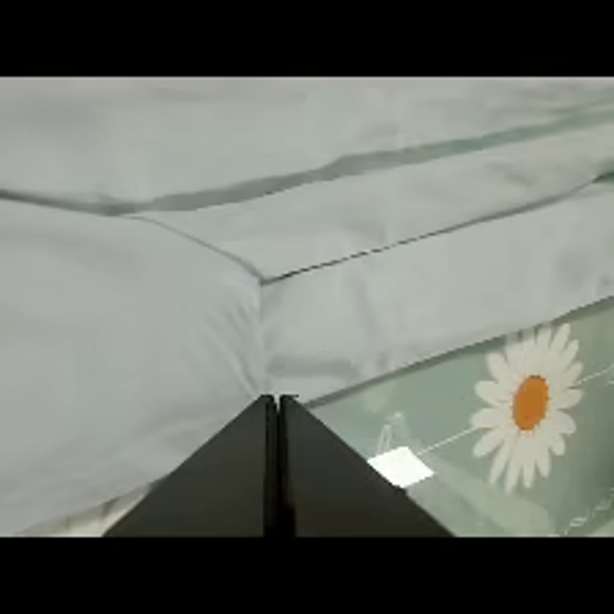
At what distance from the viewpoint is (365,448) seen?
36.8 cm

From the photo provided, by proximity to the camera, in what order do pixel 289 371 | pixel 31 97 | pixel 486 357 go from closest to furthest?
pixel 31 97 → pixel 289 371 → pixel 486 357

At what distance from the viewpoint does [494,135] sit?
39.4 centimetres

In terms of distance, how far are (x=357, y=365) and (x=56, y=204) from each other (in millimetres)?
177

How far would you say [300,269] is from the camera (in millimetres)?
328

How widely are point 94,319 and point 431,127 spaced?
213 millimetres

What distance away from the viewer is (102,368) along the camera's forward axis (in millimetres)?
277

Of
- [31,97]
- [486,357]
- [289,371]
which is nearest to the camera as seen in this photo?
[31,97]

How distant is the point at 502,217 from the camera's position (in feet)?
1.34

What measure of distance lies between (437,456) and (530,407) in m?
0.09

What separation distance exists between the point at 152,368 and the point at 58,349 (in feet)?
0.14

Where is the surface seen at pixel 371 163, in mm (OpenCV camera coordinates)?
(45, -81, 345)

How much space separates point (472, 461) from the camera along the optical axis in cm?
42.1

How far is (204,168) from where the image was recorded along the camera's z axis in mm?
292

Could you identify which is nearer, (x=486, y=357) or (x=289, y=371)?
(x=289, y=371)

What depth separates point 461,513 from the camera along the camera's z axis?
0.42 metres

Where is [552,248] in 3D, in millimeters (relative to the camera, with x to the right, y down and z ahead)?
(177, -46, 437)

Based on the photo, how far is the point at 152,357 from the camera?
28.9 cm

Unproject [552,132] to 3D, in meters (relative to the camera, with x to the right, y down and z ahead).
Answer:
(0.171, -0.119, 0.424)

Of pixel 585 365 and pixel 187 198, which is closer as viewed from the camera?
pixel 187 198

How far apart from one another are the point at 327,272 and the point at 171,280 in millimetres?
86

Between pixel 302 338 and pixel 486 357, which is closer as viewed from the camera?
pixel 302 338

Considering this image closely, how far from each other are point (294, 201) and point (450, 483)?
0.686ft
